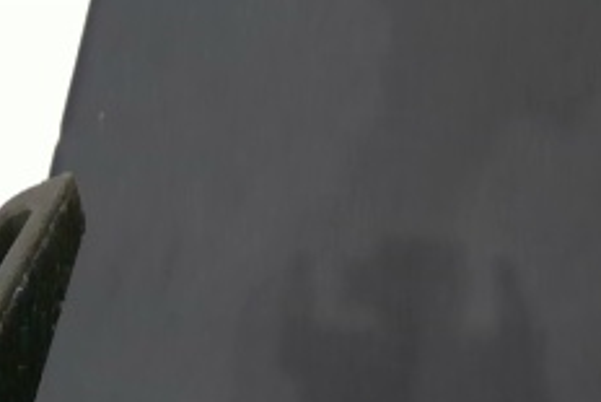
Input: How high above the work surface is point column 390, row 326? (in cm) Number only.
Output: 0
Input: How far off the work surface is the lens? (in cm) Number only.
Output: 44
